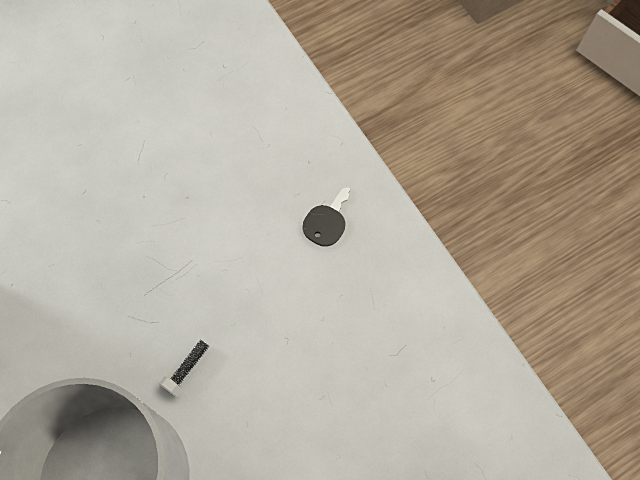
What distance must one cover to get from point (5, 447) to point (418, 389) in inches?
9.07

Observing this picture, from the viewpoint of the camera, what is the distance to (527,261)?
1165 mm

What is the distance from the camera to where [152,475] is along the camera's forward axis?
0.421 m

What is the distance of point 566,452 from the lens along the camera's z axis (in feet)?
1.422

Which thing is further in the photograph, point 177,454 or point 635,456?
point 635,456

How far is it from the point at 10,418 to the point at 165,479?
8.1cm

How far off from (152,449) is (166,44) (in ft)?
0.930

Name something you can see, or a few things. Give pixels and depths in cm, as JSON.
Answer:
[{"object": "bolt", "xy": [184, 369], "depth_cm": 43.8}]

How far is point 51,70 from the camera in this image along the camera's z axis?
0.523 meters

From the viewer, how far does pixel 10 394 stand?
0.440m

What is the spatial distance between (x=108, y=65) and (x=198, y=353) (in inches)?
8.80

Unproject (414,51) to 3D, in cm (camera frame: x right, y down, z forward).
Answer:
(16.7, -33.4, 130.5)

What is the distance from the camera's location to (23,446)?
38.7 cm

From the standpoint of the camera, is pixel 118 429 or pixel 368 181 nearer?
pixel 118 429

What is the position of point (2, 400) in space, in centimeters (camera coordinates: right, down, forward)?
(-18.9, 9.6, 43.9)

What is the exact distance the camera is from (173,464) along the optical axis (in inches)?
14.76

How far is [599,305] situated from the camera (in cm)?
114.1

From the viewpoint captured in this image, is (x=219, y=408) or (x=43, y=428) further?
(x=219, y=408)
